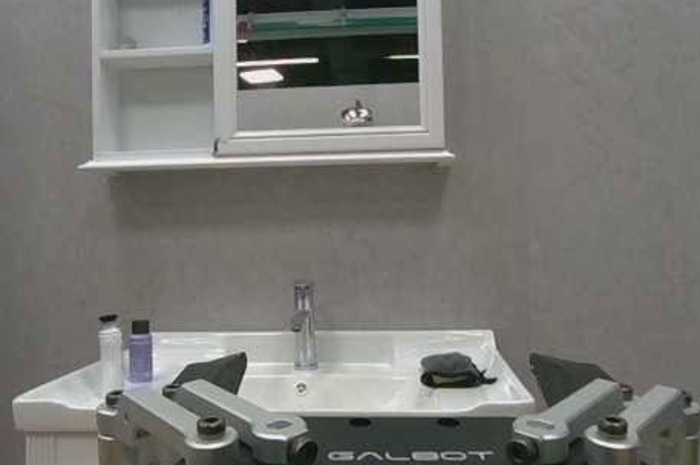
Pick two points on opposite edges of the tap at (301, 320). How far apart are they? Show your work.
Real size: about 18.7 cm
Edges: (300, 282), (304, 369)
Size in pixels = sqrt((304 - 300)^2 + (369 - 282)^2) = 87 px
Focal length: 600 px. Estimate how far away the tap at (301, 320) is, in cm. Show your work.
Depth = focal length * real size / size in pixels = 600 * 18.7 / 87 = 129.0 cm
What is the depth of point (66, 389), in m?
1.004
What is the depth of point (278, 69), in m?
1.266
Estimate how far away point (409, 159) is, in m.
1.213
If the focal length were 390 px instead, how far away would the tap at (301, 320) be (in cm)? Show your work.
Depth = focal length * real size / size in pixels = 390 * 18.7 / 87 = 83.8 cm
